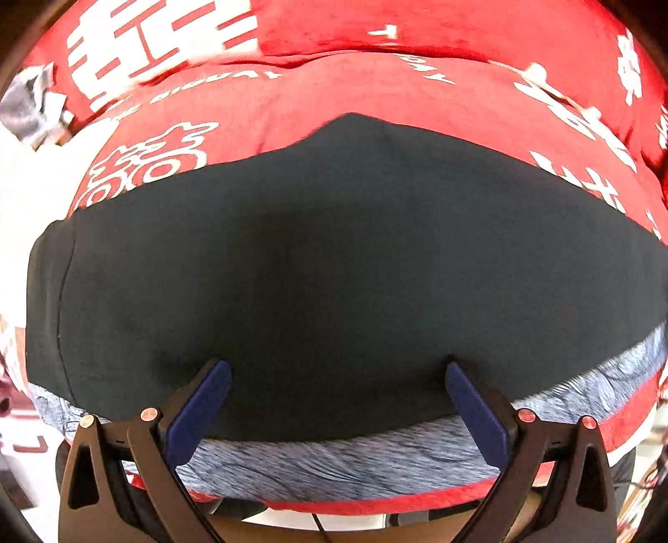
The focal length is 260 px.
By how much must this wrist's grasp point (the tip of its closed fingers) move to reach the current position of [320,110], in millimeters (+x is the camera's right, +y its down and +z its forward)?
(-13, -187, 58)

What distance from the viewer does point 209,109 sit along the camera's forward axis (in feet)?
0.684

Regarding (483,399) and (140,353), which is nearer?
(483,399)

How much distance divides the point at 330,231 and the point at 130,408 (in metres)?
0.160

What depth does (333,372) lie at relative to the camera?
118 millimetres

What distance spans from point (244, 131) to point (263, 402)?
0.227 m

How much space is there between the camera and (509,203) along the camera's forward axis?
0.121 metres

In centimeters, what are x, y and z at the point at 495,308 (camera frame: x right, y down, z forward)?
(8.2, 1.2, 11.5)

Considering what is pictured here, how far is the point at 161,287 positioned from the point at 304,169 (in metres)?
0.103

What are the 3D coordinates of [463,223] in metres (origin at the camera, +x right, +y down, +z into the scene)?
(0.066, -0.032, 0.120)

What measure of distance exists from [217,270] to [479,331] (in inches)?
5.39

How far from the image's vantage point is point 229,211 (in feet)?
0.416

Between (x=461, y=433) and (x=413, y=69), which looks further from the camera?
(x=413, y=69)

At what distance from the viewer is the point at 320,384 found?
0.384 feet

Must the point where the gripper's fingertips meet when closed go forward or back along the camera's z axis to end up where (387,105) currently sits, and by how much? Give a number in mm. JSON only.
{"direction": "forward", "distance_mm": 48}

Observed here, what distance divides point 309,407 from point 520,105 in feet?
1.234

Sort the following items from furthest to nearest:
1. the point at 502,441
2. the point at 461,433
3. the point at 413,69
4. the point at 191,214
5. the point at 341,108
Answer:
the point at 413,69, the point at 341,108, the point at 191,214, the point at 461,433, the point at 502,441

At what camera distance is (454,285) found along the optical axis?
0.385 ft

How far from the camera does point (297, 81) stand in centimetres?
23.9

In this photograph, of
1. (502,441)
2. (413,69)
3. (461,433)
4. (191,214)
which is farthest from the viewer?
(413,69)

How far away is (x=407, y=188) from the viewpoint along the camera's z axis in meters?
0.122

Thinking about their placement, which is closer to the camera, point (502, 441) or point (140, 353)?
point (502, 441)

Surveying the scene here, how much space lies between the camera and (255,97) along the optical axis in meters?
0.230

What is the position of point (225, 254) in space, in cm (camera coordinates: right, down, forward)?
(-5.7, -1.6, 12.3)

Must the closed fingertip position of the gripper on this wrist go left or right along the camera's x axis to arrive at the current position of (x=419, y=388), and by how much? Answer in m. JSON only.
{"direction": "right", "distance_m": 0.042}

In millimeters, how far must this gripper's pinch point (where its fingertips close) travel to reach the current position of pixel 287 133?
176
